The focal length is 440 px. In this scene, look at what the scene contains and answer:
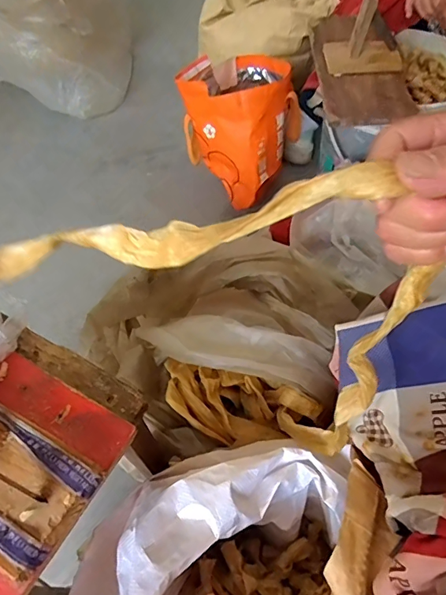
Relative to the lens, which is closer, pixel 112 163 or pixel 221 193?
pixel 221 193

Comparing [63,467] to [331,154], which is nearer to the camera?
[63,467]

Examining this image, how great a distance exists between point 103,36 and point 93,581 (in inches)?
58.03

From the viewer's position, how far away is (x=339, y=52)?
863 millimetres

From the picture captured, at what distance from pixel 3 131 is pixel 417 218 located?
4.799 ft

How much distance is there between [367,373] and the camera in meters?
0.393

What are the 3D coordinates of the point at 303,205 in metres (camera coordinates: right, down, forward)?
(0.038, -0.043, 0.204)

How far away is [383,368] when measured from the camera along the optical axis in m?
0.448

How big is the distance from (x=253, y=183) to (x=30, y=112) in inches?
32.23

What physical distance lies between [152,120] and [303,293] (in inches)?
34.80

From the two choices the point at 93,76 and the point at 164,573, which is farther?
the point at 93,76

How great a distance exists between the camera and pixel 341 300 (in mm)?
697

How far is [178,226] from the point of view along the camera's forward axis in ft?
0.932

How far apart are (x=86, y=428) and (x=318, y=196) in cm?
27.7

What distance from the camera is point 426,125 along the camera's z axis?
0.217 metres

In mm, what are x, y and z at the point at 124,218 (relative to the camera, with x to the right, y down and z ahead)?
(-264, -213, 1164)

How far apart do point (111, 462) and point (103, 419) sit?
0.126ft

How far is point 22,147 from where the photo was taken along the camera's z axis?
4.265 ft

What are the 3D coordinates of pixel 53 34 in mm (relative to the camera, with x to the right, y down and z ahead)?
(-511, -791, 1310)

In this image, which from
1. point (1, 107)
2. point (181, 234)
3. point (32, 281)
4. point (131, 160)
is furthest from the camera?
point (1, 107)

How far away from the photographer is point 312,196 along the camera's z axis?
202mm

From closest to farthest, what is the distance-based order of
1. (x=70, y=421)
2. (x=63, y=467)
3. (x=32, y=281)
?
(x=63, y=467) < (x=70, y=421) < (x=32, y=281)

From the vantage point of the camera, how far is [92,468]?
0.332 m
